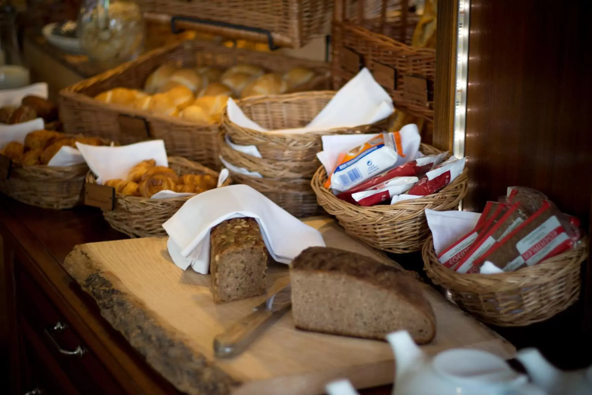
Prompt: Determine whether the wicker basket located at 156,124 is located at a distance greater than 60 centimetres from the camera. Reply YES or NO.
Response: YES

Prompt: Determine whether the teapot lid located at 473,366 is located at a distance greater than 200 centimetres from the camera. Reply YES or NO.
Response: NO

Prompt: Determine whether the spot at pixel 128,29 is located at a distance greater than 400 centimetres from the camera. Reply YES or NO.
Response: NO

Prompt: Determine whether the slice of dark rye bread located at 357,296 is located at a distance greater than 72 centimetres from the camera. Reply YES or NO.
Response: YES

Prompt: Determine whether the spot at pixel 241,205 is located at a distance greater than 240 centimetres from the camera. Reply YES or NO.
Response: NO

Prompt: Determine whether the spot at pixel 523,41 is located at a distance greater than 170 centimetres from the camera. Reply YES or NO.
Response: NO

